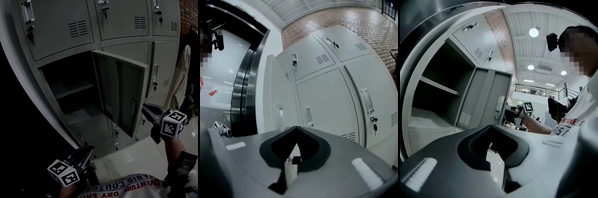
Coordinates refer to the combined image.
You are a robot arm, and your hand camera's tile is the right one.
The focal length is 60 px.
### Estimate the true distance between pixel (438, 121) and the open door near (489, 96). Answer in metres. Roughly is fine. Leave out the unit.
0.35

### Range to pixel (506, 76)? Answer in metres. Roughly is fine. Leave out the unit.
0.35

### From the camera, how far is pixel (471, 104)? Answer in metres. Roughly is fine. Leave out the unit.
0.32

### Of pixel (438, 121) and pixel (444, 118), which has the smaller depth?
pixel (438, 121)

